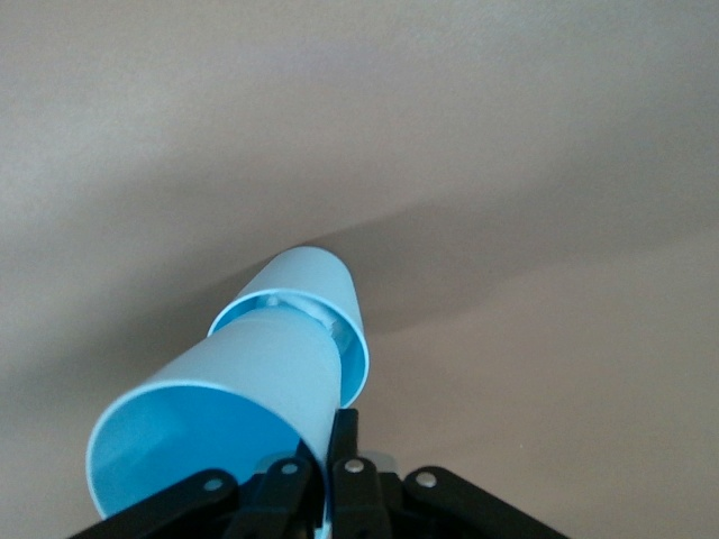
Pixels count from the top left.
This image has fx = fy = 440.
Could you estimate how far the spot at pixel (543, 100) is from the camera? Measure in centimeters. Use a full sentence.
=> The camera is separated from the spot at pixel (543, 100) by 23.1 cm.
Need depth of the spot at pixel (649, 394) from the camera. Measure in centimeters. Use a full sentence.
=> The distance between the lens and the spot at pixel (649, 394) is 30.2 cm.
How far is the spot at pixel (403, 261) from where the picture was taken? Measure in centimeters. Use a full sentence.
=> The camera sees the spot at pixel (403, 261) at a depth of 26.9 cm.
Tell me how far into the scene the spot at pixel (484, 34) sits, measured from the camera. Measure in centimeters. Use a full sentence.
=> The distance from the camera to the spot at pixel (484, 34) comes out to 21.9 cm.
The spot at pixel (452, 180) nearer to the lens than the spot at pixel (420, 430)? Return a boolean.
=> True
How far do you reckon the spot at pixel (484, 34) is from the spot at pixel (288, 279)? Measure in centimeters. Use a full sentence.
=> The actual distance between the spot at pixel (484, 34) and the spot at pixel (288, 279) is close to 15.8 cm.
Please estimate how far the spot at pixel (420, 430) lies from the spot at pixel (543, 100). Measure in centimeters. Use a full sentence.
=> The Euclidean distance from the spot at pixel (420, 430) to the spot at pixel (543, 100) measures 23.5 cm.
